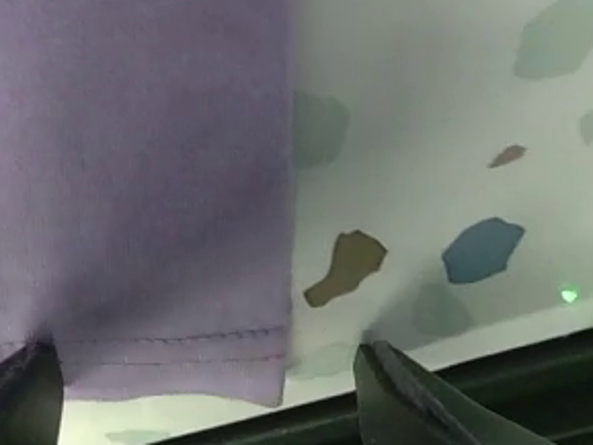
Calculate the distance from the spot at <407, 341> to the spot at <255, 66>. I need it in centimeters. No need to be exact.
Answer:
7 centimeters
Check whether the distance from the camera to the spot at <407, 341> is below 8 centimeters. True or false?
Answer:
false
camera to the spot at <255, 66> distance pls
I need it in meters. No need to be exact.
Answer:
0.10 meters
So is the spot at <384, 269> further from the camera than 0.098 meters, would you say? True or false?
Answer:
true
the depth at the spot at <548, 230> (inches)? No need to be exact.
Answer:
5 inches
